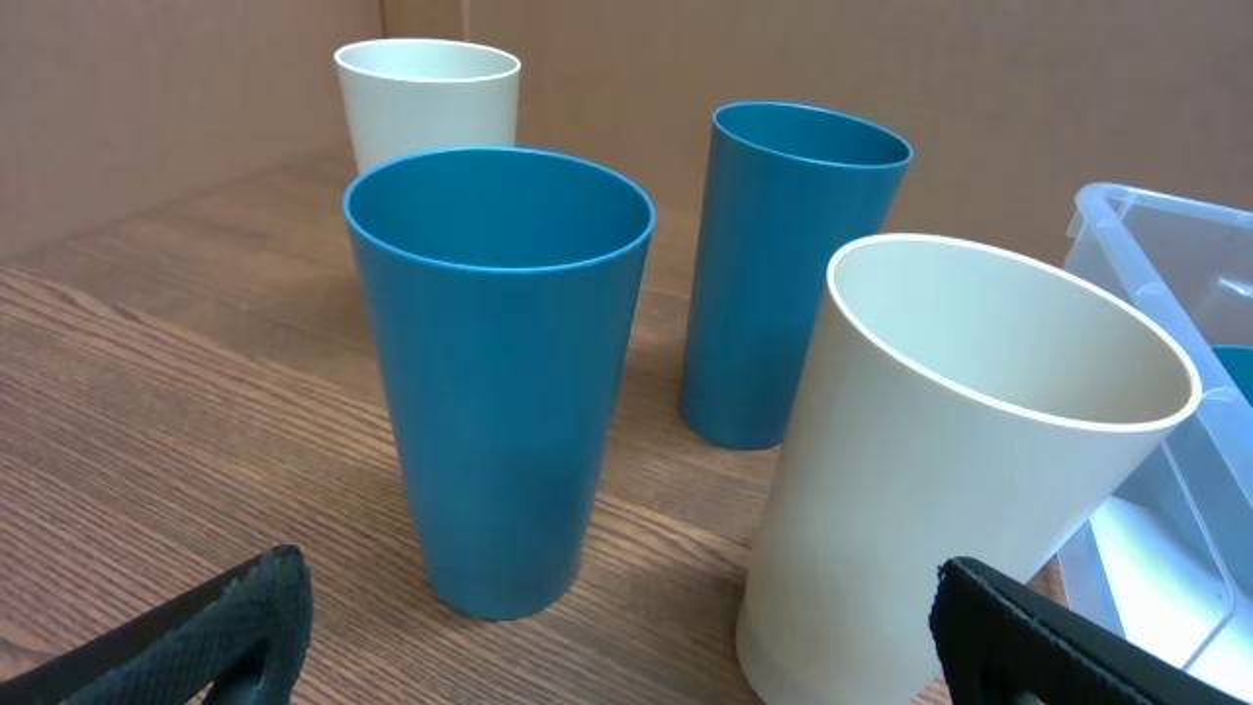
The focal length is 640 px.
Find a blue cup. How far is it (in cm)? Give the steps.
Position in the image: (502, 232)
Opposite edges: (485, 147), (577, 564)
Size in the image = √((577 - 485)² + (564 - 147)²) = 427 px
Actual size ≈ 16.5 cm
Distance = focal length × actual size / size in the image = 640 × 16.5 / 427 = 24.7 cm
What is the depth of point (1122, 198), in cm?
36.3
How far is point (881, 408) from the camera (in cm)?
15.1
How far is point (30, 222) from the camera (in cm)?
43.6
